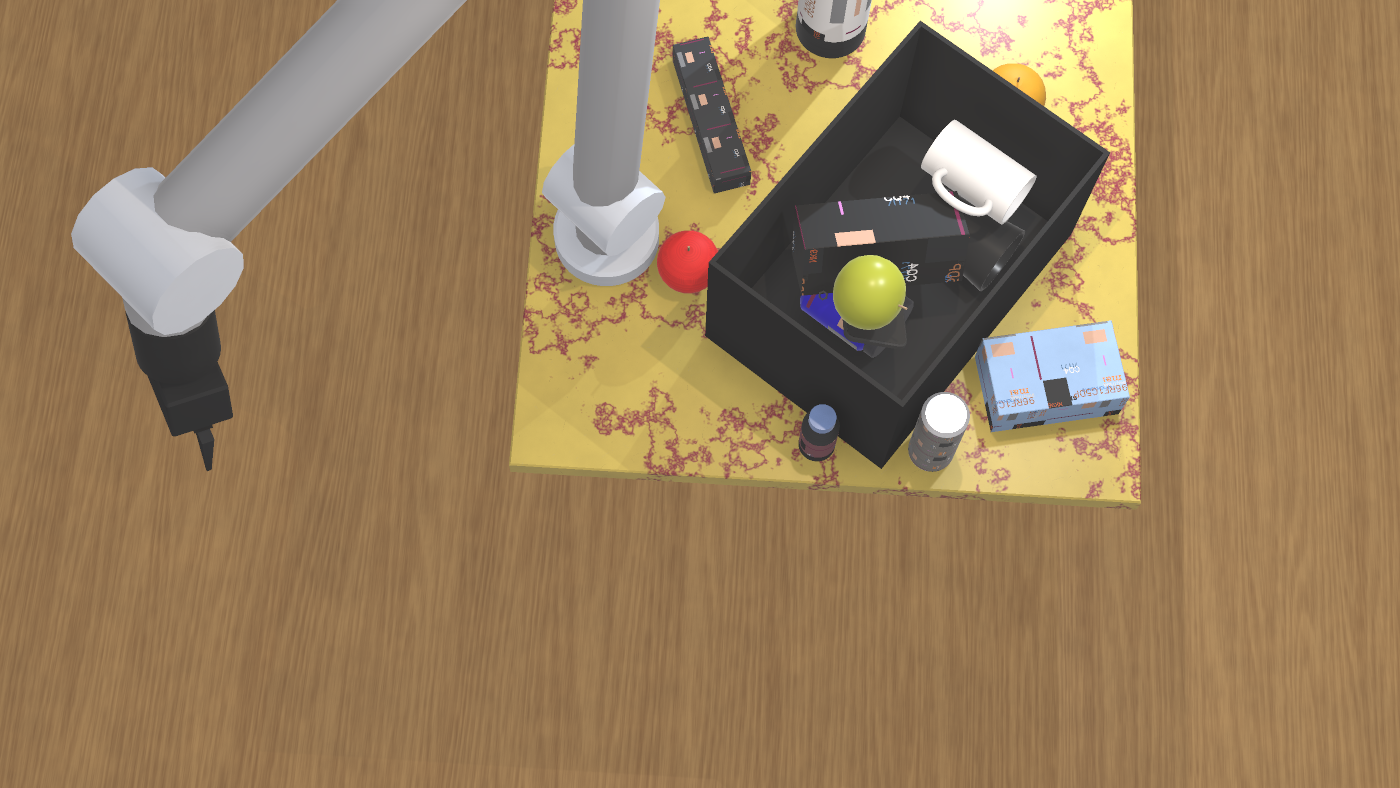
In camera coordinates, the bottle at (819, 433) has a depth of 7 ft.
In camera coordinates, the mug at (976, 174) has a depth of 7 ft.
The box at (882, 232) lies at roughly 7 ft from the camera.
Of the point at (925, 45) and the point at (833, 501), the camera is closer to the point at (925, 45).
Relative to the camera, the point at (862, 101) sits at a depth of 7 ft.
